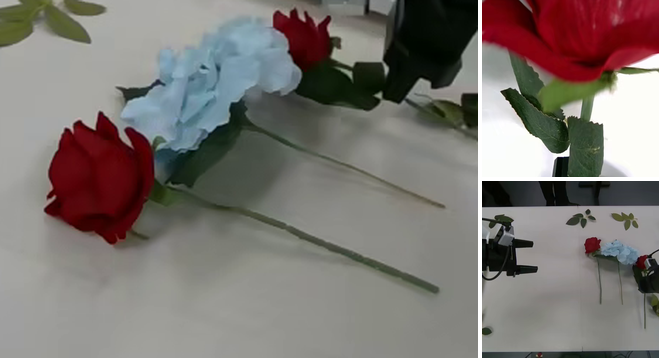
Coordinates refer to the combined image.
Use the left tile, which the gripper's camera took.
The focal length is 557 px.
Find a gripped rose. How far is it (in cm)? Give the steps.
Location: (303, 38)
Edges: (294, 10), (324, 60)
Size in the image = sqrt((324 - 294)**2 + (60 - 10)**2) = 58 px
Physical size ~ 5.4 cm
Depth = focal length * physical size / size in the image = 557 * 5.4 / 58 = 51.9 cm
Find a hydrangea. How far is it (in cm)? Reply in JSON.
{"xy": [212, 82], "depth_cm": 43.4}
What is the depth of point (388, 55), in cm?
49.5
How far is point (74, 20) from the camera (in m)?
0.59
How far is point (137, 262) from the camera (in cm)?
40.2
